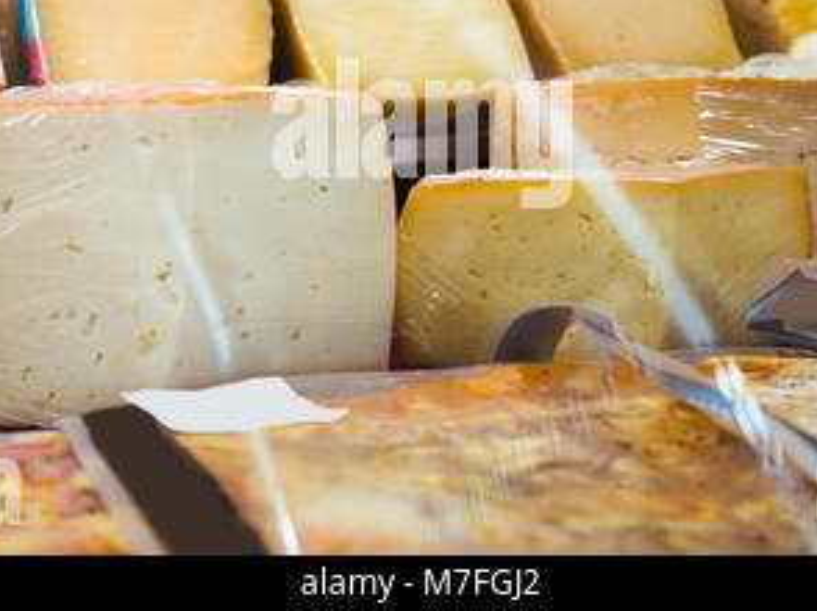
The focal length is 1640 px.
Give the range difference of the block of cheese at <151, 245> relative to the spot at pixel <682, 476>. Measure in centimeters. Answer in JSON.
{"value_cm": 9.9}

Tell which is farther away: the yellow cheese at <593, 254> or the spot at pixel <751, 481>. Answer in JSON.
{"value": "yellow cheese at <593, 254>"}

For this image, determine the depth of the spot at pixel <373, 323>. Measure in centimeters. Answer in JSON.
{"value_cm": 64.3}

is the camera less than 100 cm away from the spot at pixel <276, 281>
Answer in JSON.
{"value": true}

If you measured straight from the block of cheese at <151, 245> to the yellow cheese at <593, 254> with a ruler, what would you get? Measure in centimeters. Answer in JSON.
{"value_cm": 17.8}

